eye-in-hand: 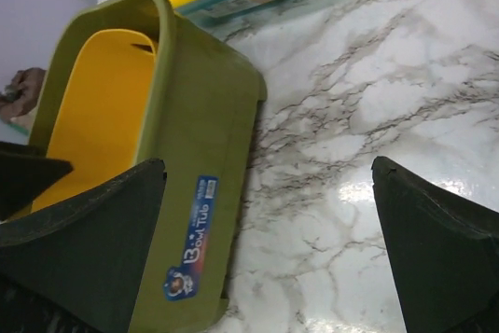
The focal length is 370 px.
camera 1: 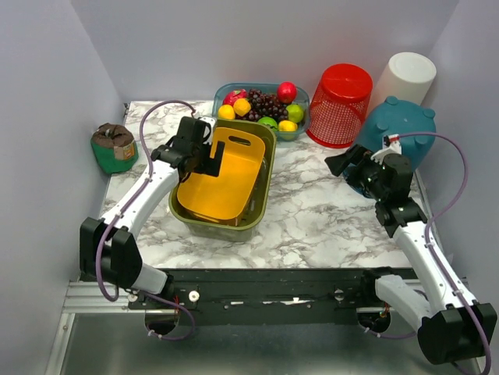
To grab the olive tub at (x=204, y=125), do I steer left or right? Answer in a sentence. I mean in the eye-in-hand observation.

In the photo, the olive tub at (x=204, y=125) is found to the left of the gripper.

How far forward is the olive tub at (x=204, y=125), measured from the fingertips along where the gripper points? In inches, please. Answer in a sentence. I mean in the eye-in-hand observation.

Counting only the direction the gripper points, the olive tub at (x=204, y=125) is ahead of the jaw tips by 6 inches.

